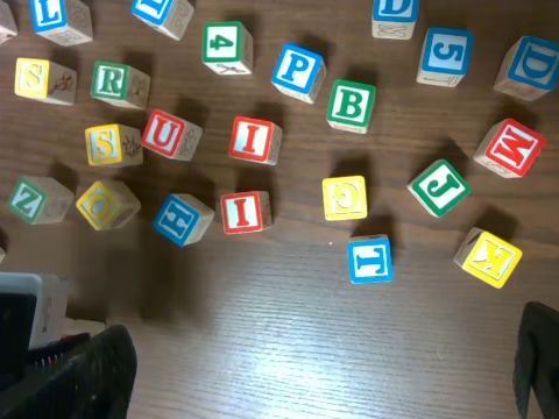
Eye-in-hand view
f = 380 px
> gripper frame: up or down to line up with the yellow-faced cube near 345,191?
Down
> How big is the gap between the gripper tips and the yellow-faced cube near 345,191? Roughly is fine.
18 centimeters
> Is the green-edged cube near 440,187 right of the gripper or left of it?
Right
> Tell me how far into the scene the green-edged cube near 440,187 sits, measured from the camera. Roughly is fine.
26 centimeters
